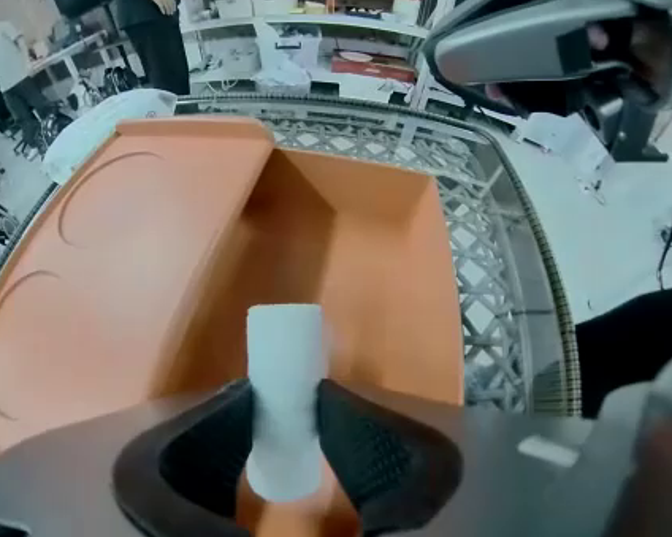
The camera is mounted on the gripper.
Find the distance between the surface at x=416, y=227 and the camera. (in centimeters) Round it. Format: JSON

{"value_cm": 18}

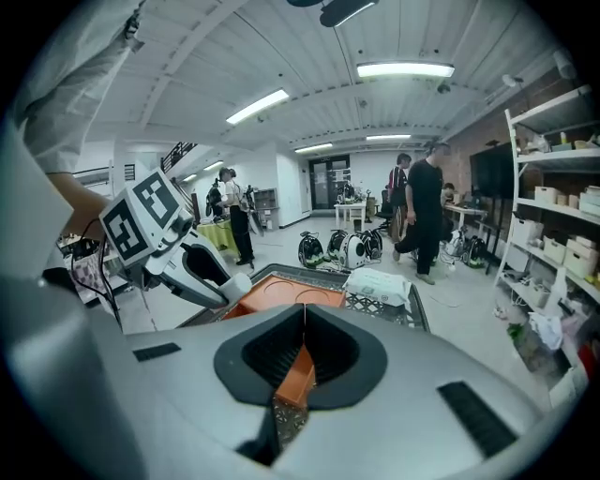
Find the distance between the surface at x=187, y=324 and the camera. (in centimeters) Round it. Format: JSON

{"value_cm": 32}

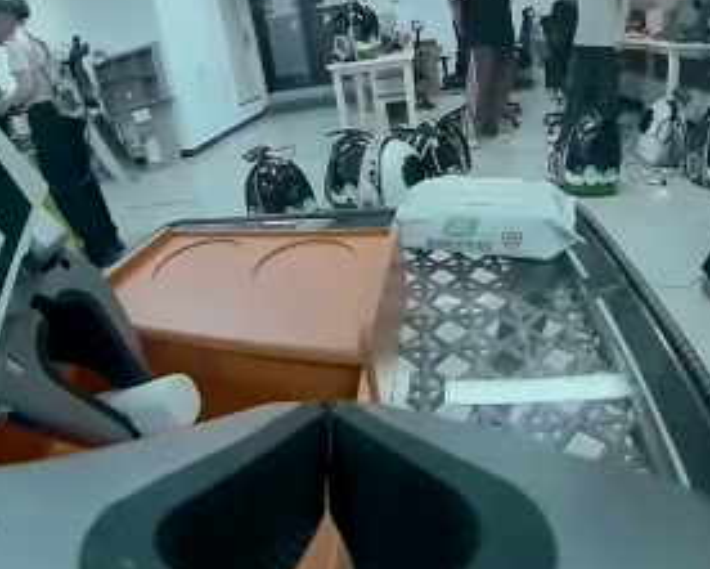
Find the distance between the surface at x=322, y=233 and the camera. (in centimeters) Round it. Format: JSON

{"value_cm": 34}

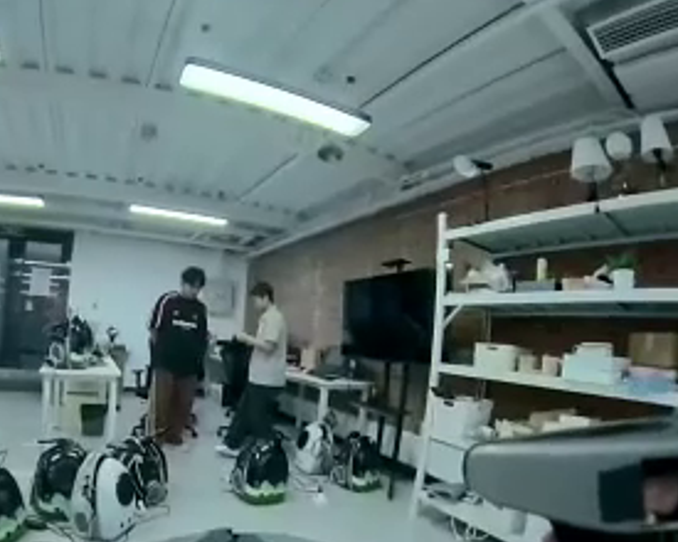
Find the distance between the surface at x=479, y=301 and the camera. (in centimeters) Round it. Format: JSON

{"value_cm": 228}

